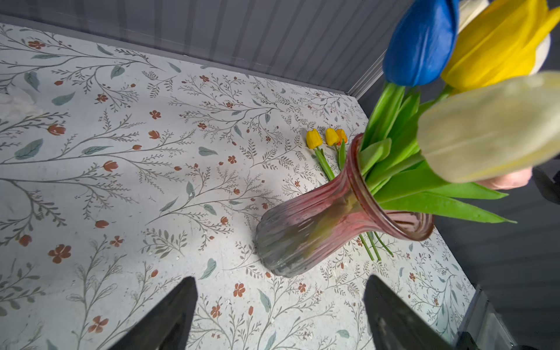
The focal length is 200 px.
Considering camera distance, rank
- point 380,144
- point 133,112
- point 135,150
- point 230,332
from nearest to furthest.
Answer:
point 380,144 < point 230,332 < point 135,150 < point 133,112

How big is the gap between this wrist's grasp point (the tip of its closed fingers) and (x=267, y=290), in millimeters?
222

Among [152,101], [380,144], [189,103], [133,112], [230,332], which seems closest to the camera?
[380,144]

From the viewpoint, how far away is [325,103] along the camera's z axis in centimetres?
63.2

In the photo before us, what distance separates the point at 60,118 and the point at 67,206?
12.1 cm

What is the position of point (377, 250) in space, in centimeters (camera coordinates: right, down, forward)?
(22.0, 16.1, 44.2)

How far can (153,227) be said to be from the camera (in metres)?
0.26

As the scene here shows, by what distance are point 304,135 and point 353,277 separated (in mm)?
316

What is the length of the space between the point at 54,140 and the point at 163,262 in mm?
199

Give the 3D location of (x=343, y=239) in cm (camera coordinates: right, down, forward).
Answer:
(6.9, 6.6, 21.3)

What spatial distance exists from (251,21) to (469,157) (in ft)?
1.62

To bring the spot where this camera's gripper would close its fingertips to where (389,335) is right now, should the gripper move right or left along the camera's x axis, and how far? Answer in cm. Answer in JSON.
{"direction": "right", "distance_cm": 4.3}

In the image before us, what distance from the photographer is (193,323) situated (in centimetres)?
23.0

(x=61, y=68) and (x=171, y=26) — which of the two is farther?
(x=171, y=26)

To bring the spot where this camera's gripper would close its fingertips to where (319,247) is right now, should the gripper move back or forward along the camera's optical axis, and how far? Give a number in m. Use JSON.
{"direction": "forward", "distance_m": 0.130}

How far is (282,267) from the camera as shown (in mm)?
266

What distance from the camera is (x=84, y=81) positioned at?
296 millimetres

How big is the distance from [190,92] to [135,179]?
20.0cm

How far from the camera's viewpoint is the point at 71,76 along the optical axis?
0.952 feet

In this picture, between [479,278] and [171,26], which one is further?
[479,278]

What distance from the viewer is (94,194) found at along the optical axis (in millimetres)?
240

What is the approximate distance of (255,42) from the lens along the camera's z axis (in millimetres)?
475

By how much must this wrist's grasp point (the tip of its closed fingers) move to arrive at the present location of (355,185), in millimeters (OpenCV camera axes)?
(59, -42, 56)

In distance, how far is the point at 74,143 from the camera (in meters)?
0.25

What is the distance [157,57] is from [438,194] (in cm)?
49.7

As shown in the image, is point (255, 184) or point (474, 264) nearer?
point (255, 184)

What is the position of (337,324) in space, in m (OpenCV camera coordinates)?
(0.092, 0.227, 0.317)
